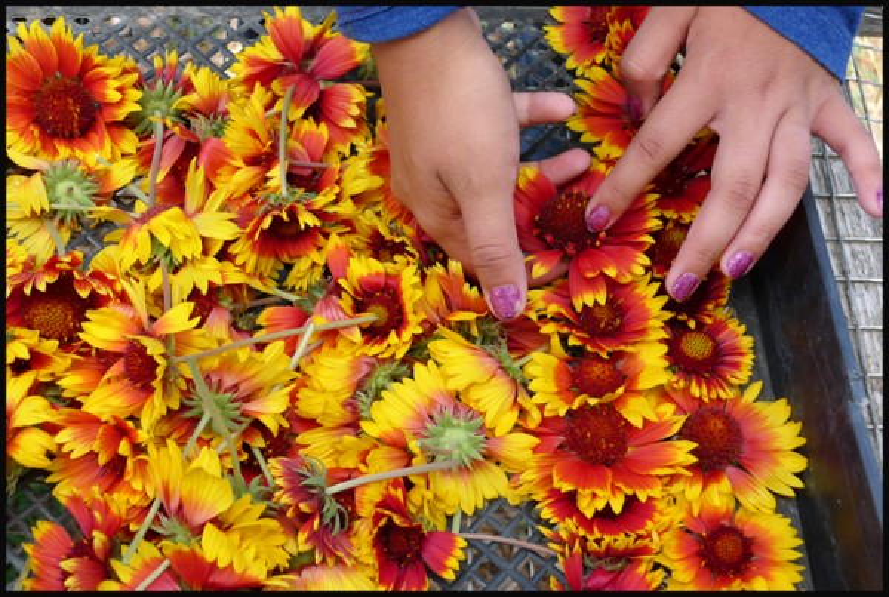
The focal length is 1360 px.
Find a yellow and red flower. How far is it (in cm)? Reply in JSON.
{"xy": [606, 457], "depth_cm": 60.1}
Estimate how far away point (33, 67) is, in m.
0.66
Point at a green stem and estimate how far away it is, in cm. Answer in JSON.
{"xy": [276, 337], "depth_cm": 60.2}
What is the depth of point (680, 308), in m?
0.64
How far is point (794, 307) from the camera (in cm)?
64.8
